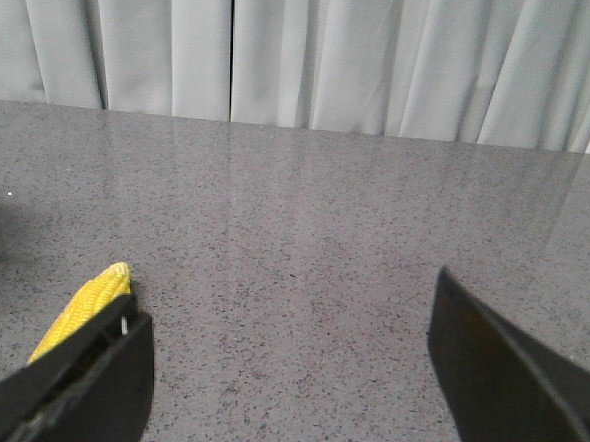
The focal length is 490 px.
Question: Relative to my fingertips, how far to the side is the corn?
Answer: 133 mm left or so.

